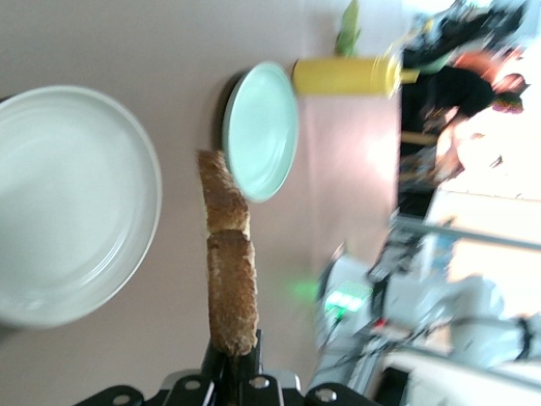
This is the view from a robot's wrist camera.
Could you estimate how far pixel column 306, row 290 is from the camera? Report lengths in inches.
Estimated at 36.1 inches.
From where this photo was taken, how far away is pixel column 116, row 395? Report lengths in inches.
That's 4.3 inches.
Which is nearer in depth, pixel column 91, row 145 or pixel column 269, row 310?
Pixel column 91, row 145 is nearer the lens.
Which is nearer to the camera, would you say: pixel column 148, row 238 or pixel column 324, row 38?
Closer: pixel column 148, row 238
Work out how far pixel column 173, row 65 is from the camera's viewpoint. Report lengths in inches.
Pixel column 173, row 65 sits about 17.6 inches away.
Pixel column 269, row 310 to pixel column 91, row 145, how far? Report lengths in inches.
Just about 19.9 inches.
